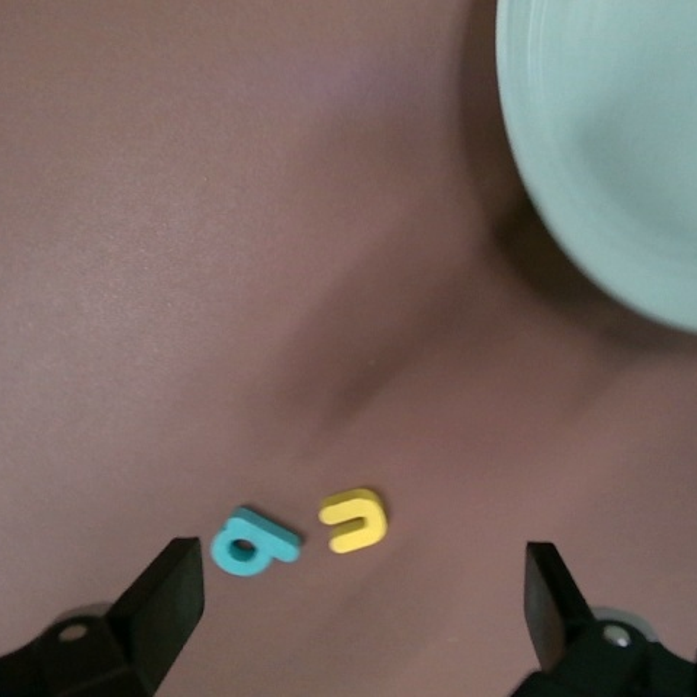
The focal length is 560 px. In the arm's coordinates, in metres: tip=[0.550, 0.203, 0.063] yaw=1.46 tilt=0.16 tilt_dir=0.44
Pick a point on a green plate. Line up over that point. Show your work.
Green plate: at (693, 161)
Where the gripper would land: (363, 456)
Gap right in the image: about 0.125 m
Gap up in the image: about 0.114 m
Image right, in the arm's axes = (cos(yaw), sin(yaw)) = (cos(1.46), sin(1.46)) = (0.111, 0.994)
Image up, in the arm's axes = (-sin(yaw), cos(yaw)) = (-0.994, 0.111)
Move = gap right * image right + gap up * image up = 0.125 * (0.111, 0.994) + 0.114 * (-0.994, 0.111) = (-0.099, 0.137) m
Target = tip + move = (0.550, 0.203) + (-0.099, 0.137) = (0.451, 0.340) m
Distance to move = sqrt((-0.099)^2 + 0.137^2) = 0.169 m
Lined up already (within 0.02 m)? 0.169 >= 0.02, so no
